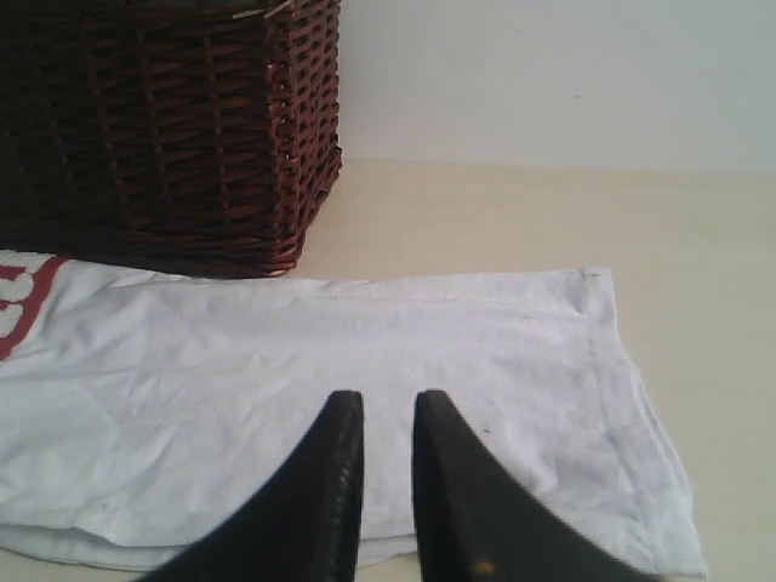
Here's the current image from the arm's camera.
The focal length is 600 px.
For a student exercise: find the displacement, in the gripper frame, from the fingertips to the basket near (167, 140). Roughly is fine.
=> Left: 15 centimetres, up: 1 centimetre, forward: 32 centimetres.
